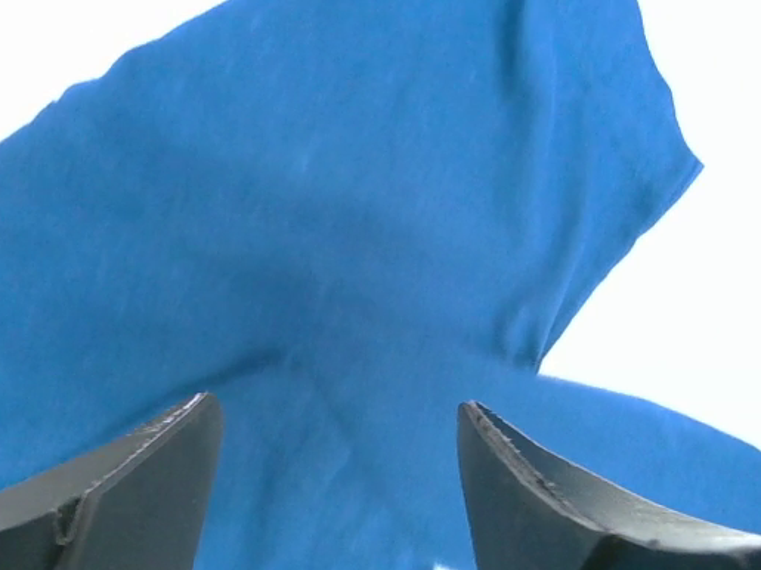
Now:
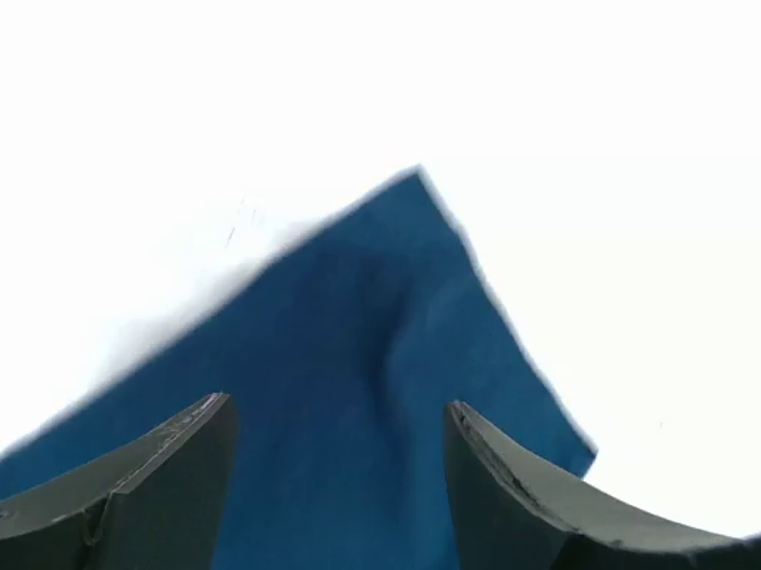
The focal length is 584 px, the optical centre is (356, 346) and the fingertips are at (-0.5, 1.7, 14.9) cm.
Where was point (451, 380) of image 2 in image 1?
[576, 53]
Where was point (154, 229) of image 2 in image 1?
out of view
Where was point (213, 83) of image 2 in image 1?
out of view
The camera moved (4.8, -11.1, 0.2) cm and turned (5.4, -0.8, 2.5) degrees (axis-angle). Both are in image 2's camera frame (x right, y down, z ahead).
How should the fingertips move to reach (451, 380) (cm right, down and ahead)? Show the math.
In image 1: (576, 53)
Lens distortion: small
Corrected for the turn = (576, 53) rotated by (-5.4, 0.8, -2.5) degrees = (565, 109)
Disparity in y = 109 - 380 = -271 px
Pixels from centre = 109 - 346 = -237 px
Depth = (focal length · move down - pixels from centre · move ahead) / disparity = (584 · (-11.1) - (-237) · 0.2) / (-271) = (-6482.4 - (-47.4)) / (-271) = -6435 / (-271) = 23.7 cm
Right of the camera = (x - centre x) · depth / focal length = (451 - 356) · 23.7 / 584 = 3.9 cm
Down from the camera = (y - centre y) · depth / focal length = (380 - 346) · 23.7 / 584 = 1.4 cm
Offset = (right, down, depth) - fingertips = (3.9, 1.4, 23.7) - (-0.5, 1.7, 14.9) = (4.4, -0.3, 8.8) cm
Would the fingertips close on that exact spot? no
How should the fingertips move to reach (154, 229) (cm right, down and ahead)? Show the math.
In image 1: out of view, so can't triangulate
Depth by eye ≈ 19.7 cm
Right of the camera = (x - centre x) · depth / focal length = (154 - 356) · 19.7 / 584 = -6.8 cm
Down from the camera = (y - centre y) · depth / focal length = (229 - 346) · 19.7 / 584 = -3.9 cm
Offset = (right, down, depth) - fingertips = (-6.8, -3.9, 19.7) - (-0.5, 1.7, 14.9) = (-6.3, -5.6, 4.8) cm
Would the fingertips close on that exact spot? no
